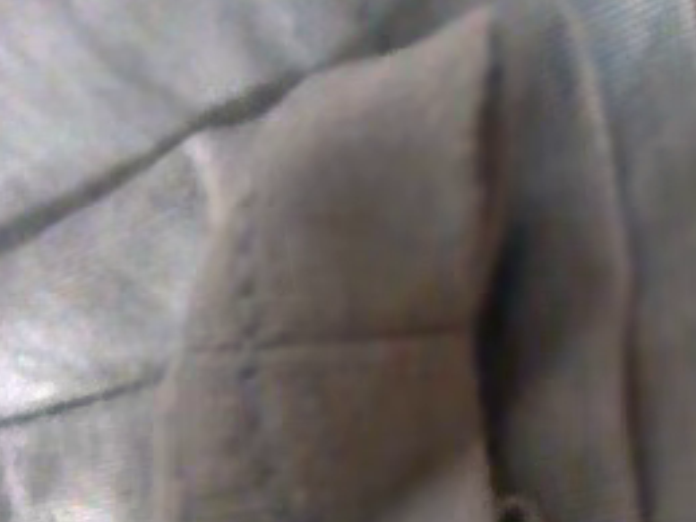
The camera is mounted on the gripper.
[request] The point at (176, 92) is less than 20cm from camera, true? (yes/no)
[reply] Yes
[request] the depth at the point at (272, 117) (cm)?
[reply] Approx. 8.1cm
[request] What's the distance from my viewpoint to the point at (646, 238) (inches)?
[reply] Approx. 2.8in
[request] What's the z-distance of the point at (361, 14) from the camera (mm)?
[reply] Approx. 78mm
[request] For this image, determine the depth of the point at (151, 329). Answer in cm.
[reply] Approx. 9.1cm
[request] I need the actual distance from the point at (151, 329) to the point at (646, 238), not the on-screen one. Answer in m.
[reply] Approx. 0.049m
